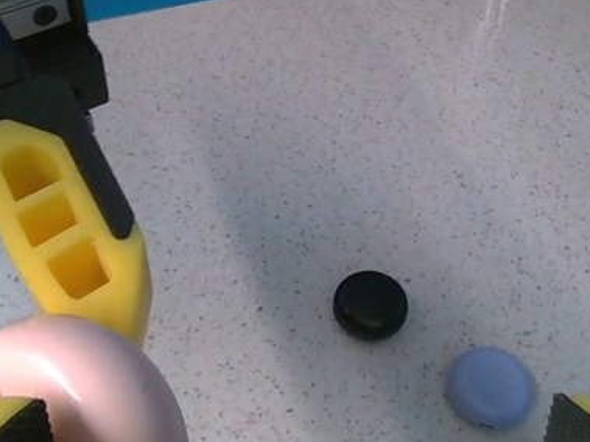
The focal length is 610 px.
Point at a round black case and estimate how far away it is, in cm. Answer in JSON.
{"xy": [371, 305], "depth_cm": 39.5}
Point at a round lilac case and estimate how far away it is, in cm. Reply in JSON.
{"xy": [489, 386], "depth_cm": 36.0}
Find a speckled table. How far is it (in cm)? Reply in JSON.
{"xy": [444, 101], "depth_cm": 55.3}
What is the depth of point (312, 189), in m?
0.48
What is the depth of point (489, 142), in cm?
52.0
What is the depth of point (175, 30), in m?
0.62
